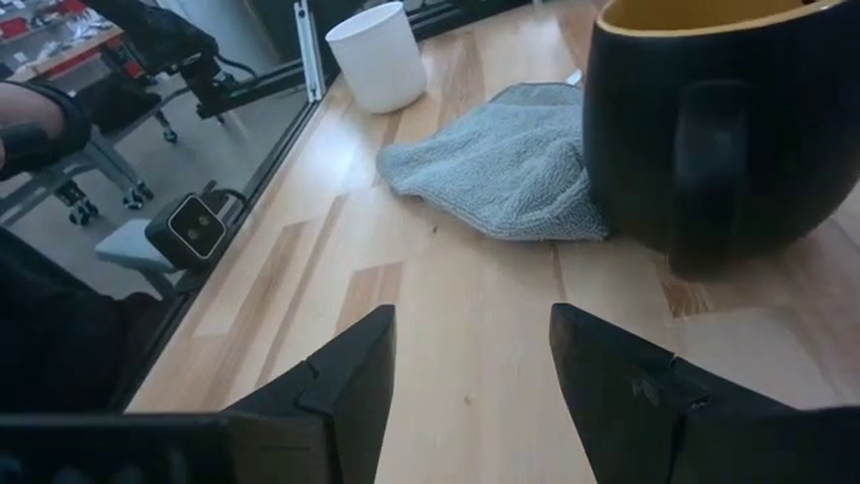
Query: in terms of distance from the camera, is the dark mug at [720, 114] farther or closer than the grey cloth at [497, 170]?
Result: closer
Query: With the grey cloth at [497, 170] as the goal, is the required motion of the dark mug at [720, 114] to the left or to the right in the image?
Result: left
